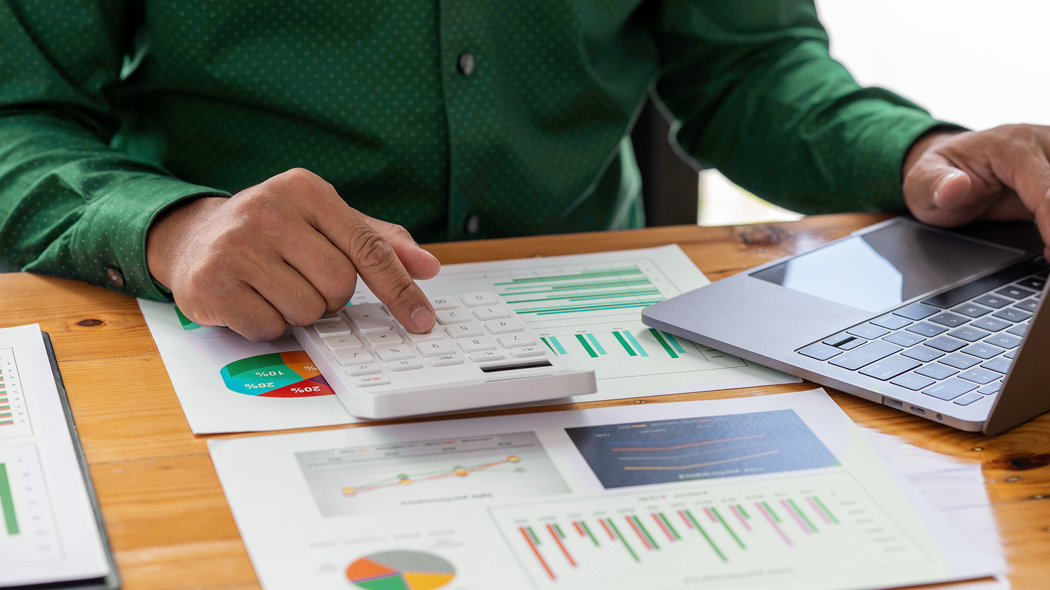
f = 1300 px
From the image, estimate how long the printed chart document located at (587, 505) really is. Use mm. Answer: 285
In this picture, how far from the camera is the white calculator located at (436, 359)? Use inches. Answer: 21
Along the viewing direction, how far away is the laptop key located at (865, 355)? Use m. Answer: 0.58
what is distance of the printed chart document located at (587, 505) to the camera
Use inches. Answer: 19
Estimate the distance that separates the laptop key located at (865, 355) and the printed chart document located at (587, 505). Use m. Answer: 0.17
